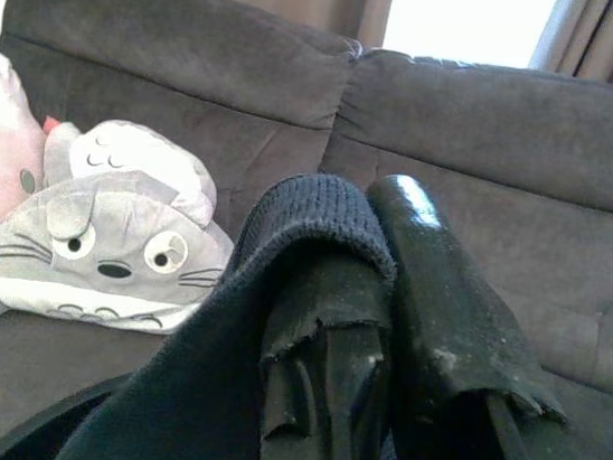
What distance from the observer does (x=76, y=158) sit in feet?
2.43

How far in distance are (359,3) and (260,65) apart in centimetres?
36.0

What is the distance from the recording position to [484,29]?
1.06m

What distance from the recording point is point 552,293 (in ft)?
2.66

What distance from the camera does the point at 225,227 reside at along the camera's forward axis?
917 millimetres

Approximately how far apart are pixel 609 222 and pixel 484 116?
28.3 cm

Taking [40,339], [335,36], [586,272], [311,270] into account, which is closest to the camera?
[311,270]

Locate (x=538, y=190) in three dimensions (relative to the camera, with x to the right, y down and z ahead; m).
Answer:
(0.421, -0.071, 0.829)

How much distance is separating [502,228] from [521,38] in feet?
1.71

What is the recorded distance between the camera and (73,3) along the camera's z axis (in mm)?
953

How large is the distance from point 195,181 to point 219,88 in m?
0.27

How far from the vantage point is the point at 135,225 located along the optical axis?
0.61 metres

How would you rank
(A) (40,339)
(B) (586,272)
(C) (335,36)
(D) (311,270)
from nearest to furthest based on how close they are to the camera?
(D) (311,270) → (A) (40,339) → (B) (586,272) → (C) (335,36)

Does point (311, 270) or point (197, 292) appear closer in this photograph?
point (311, 270)

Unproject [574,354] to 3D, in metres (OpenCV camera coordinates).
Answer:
(0.469, 0.217, 0.813)

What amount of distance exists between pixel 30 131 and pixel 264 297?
2.880ft

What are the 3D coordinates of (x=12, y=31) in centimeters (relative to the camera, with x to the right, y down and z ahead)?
(-68.8, -46.3, 100.9)

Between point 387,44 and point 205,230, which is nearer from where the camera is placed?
point 205,230

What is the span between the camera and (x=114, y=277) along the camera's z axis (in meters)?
0.62

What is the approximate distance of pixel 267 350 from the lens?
6.3 centimetres

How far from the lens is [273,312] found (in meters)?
0.07

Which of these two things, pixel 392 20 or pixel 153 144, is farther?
pixel 392 20

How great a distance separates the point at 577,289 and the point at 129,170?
0.78 meters
